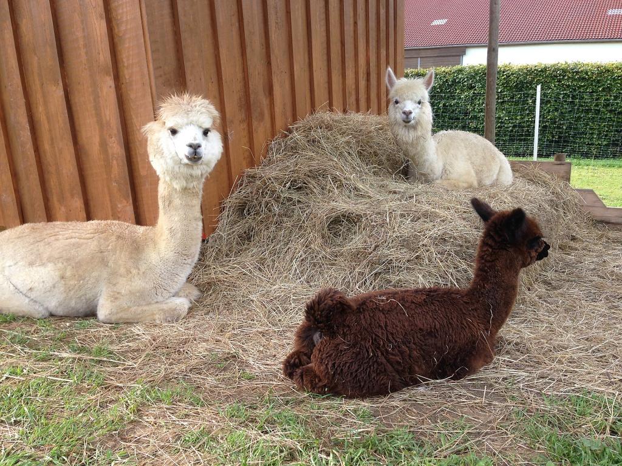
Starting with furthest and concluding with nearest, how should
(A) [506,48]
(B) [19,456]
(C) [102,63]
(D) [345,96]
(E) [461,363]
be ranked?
(A) [506,48] → (D) [345,96] → (C) [102,63] → (E) [461,363] → (B) [19,456]

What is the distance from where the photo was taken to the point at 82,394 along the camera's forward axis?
2715 millimetres

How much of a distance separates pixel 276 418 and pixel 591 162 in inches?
552

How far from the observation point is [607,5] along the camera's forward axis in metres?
28.9

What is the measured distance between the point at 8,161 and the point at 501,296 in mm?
4726

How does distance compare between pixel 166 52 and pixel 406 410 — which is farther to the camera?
pixel 166 52

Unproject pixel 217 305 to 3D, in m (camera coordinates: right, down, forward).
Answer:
(-0.77, 0.60, 4.08)

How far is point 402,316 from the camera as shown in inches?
109

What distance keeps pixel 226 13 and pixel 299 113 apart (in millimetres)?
1583

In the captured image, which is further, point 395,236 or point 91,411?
point 395,236

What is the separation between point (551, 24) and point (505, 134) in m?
16.5

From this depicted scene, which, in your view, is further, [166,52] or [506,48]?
[506,48]

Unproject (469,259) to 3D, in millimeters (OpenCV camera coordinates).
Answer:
(1308, 218, 4070)

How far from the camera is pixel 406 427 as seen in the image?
2.37 m

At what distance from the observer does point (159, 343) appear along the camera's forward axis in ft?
11.2

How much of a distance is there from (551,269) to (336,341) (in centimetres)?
318

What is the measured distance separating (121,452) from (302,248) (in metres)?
2.49

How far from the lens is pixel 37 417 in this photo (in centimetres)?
250

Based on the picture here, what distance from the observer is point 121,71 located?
4250 mm

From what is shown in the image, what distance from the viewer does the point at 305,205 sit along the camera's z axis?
4762mm

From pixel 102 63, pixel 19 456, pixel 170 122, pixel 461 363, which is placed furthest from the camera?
pixel 102 63

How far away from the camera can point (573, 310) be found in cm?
396

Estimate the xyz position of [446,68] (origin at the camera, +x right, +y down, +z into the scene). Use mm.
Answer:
(4746, -5765, 17281)
